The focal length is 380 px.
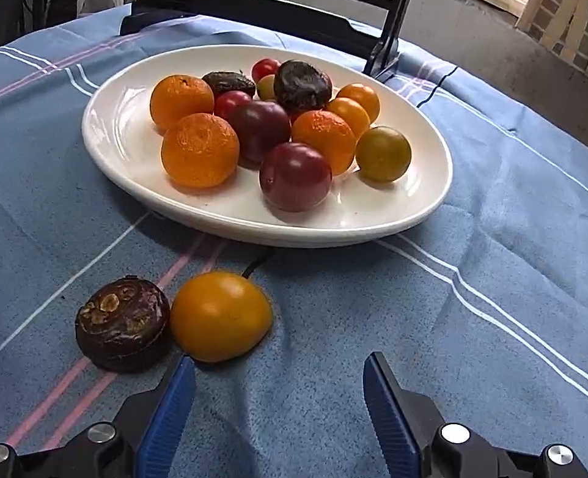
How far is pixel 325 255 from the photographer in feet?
0.661

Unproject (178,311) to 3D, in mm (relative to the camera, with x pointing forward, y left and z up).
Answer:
(139, 45, -28)

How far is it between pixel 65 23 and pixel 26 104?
285 millimetres

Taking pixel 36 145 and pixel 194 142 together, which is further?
pixel 36 145

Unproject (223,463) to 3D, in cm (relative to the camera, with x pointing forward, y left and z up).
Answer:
(11.9, 2.6, -8.2)

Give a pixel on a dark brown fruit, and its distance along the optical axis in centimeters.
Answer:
(122,323), 13.2 centimeters

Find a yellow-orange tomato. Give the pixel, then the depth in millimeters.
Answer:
[220,315], 137 millimeters

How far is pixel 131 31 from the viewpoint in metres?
0.435

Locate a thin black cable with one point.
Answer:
(256, 265)

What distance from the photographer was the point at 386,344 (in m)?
0.170

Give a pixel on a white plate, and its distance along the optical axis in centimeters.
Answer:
[119,142], 22.2 centimeters

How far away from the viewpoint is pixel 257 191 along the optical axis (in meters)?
0.220

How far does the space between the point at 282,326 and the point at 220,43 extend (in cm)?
37.9

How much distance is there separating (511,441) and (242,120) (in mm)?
229

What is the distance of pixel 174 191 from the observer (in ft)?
0.672

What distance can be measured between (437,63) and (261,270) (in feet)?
1.674

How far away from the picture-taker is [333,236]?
165mm

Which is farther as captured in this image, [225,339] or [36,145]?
[36,145]

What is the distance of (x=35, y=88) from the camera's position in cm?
27.3

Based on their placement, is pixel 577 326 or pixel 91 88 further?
pixel 91 88

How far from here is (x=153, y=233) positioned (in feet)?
0.628
